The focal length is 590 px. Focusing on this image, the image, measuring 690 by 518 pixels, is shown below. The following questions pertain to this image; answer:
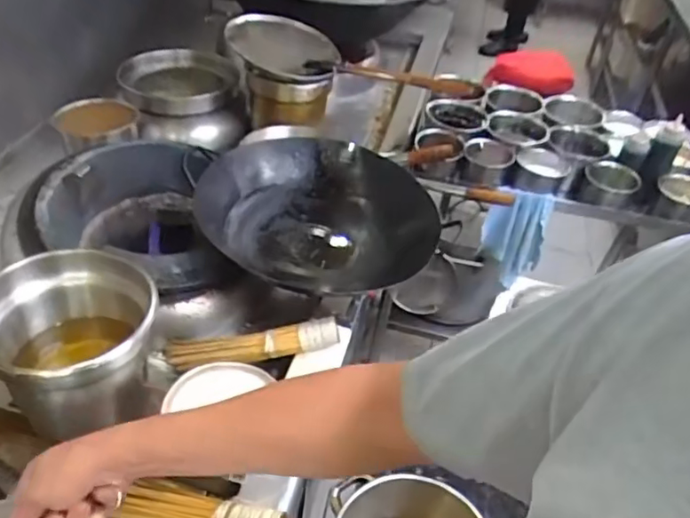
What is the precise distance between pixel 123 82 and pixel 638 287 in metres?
1.39

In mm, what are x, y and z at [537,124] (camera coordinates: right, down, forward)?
(448, -312, 1422)

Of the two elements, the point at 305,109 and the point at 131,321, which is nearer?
the point at 131,321

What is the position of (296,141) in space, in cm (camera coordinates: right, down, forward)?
(-9.8, -23.2, 117.5)

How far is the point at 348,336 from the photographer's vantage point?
100.4 cm

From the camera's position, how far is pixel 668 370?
0.26 m

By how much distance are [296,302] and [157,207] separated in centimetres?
43.4

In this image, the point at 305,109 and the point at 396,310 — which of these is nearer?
the point at 305,109

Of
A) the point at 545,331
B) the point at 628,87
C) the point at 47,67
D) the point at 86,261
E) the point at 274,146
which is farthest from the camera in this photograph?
the point at 628,87

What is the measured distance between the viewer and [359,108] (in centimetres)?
187.6

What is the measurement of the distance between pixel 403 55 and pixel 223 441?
1.76 m

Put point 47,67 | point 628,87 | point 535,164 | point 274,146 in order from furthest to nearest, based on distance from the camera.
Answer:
point 628,87, point 47,67, point 535,164, point 274,146

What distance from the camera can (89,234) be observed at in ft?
3.96

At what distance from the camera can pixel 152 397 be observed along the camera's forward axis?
90.6cm

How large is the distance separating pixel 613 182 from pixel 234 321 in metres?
0.88

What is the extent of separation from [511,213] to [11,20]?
1296 mm

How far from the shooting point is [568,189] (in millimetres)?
1351

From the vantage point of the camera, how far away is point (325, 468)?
491 millimetres

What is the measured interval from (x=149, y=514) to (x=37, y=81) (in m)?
1.32

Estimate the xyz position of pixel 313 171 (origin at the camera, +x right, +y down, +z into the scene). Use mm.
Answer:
(-65, -172, 1171)

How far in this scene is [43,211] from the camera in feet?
3.47

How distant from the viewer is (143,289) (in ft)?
2.65

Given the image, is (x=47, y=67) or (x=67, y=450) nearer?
(x=67, y=450)
